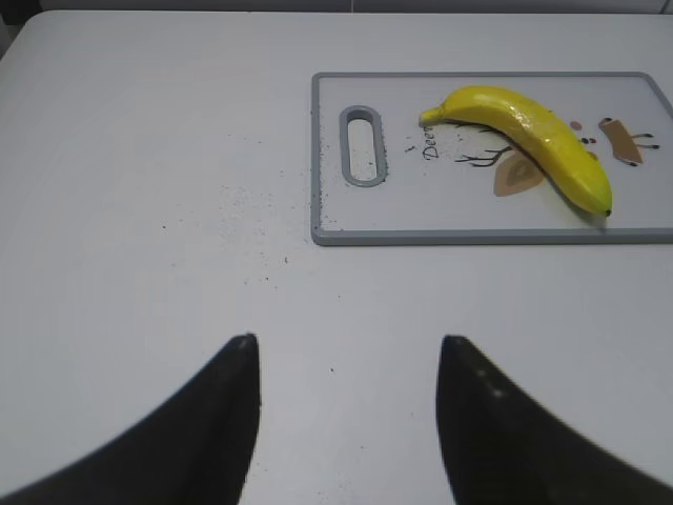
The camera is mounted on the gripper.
What's the z-distance of the spot at pixel x=493, y=453 from the camera? Report lengths in millimeters. A rough figure will do. Answer in JSON. Answer: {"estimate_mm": 83}
Which one is closer to the lens, the spot at pixel x=365, y=488 or the spot at pixel x=207, y=357, in this image? Answer in JSON. Answer: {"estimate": "spot at pixel x=365, y=488"}
Check whether the distance from the camera to the spot at pixel x=55, y=328 exceeds 880 millimeters. Answer in JSON. Answer: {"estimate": false}
Find the distance between the spot at pixel x=115, y=234 and the camera. Report lengths in millimeters. A rough figure will do. Answer in JSON. Answer: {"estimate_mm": 429}
What's the straight distance from the spot at pixel x=155, y=487 over to the spot at pixel x=115, y=234? Report lengths in millimeters. A rough figure will do. Answer in JSON. Answer: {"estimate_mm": 402}
